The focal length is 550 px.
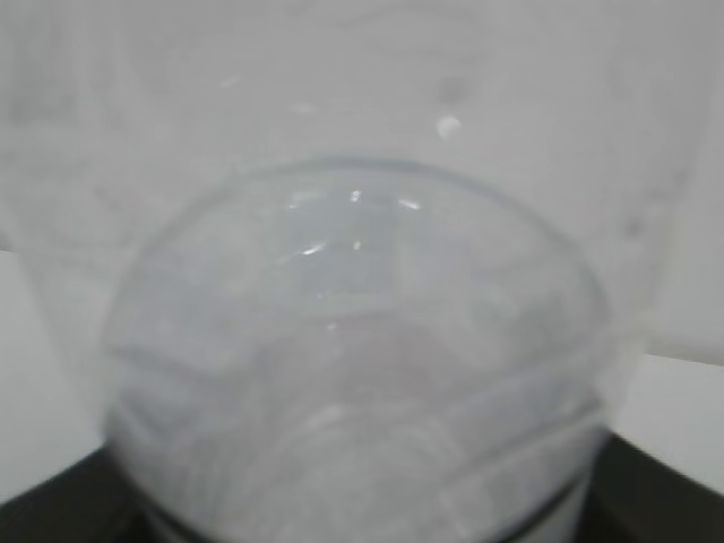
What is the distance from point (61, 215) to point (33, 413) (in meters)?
0.136

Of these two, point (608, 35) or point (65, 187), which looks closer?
point (608, 35)

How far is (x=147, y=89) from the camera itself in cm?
30.1

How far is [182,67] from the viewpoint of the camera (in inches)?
11.39

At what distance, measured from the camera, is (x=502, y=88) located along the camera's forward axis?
261 mm

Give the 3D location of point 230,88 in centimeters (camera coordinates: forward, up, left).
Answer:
(29.1, 8.5, 7.0)

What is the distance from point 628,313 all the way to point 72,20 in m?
0.340

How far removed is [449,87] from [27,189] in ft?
0.904

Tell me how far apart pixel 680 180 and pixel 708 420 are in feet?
0.403

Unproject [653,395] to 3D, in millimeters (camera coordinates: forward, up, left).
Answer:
(296, -76, -153)

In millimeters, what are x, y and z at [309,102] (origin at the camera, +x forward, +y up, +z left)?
(286, 76, 28)

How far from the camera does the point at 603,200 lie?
0.934 ft

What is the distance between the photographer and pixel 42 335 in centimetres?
31.5

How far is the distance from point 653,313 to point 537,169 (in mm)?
117

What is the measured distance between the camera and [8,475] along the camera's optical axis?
246 mm

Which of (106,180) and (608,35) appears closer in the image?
(608,35)

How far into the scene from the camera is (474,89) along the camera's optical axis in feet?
0.865

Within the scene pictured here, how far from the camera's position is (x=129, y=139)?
32.3 cm

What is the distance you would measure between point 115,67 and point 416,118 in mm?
162

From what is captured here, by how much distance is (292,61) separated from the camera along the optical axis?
0.897 ft
